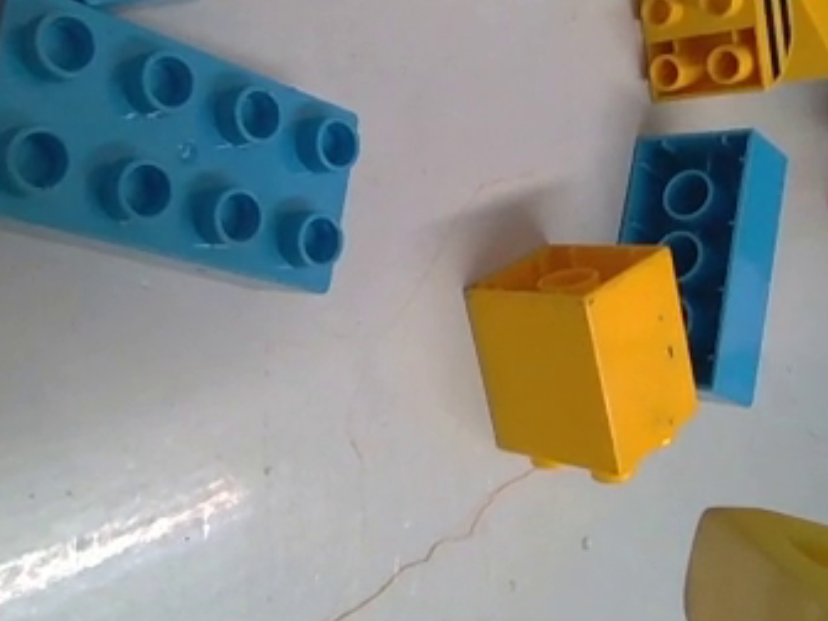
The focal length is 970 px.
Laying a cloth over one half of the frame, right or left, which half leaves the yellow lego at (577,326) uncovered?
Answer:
left
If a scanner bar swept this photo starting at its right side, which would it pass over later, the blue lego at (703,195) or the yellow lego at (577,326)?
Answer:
the yellow lego
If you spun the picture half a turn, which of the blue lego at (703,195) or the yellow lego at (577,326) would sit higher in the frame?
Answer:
the yellow lego
